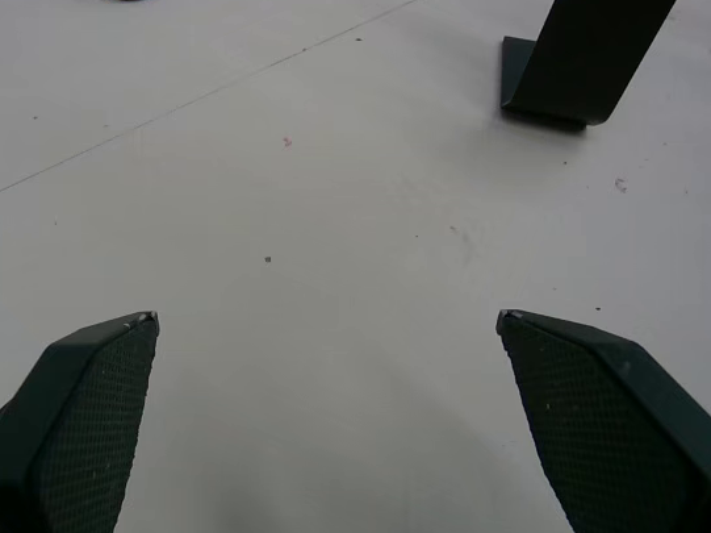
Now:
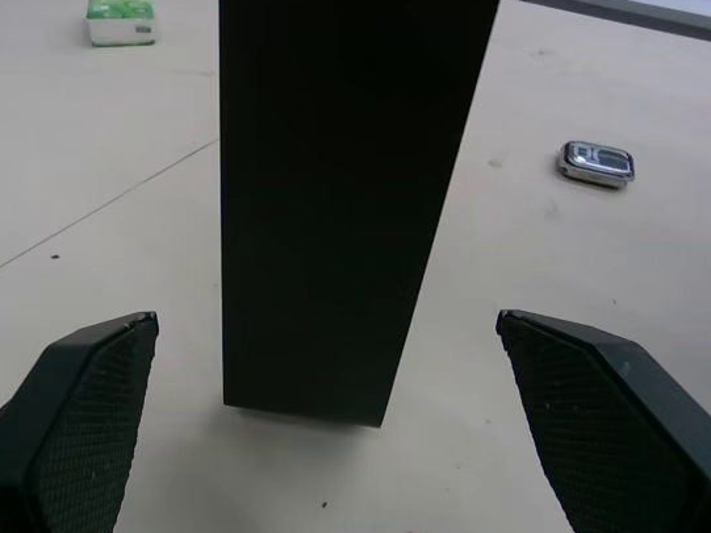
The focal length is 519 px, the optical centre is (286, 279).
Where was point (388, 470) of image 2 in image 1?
[592, 172]
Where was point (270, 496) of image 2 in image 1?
[520, 174]
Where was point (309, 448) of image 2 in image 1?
[540, 158]
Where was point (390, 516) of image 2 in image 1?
[597, 191]
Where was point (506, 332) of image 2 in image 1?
on the gripper
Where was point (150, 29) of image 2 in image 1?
out of view
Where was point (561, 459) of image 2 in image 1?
on the gripper
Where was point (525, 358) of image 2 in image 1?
on the gripper
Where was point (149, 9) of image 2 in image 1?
out of view
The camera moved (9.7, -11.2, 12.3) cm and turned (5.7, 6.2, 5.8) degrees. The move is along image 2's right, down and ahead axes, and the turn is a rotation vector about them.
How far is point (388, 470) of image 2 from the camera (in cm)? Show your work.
Same point in image 1: (592, 172)
Lens distortion: too large to triangulate
Depth: about 18.0 cm
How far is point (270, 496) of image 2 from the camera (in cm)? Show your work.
Same point in image 1: (520, 174)
Lens distortion: small
With the camera's turn undone = (520, 174) rotated by (-5.7, -6.2, -5.8) degrees = (444, 211)
Shift in y = 211 - 496 = -285 px
Pixels from centre = 211 - 279 = -68 px
Depth = (focal length * move down - pixels from centre * move ahead) / shift = (519 * (-11.2) - (-68) * 12.3) / (-285) = (-5812.8 - (-836.4)) / (-285) = -4976.4 / (-285) = 17.5 cm
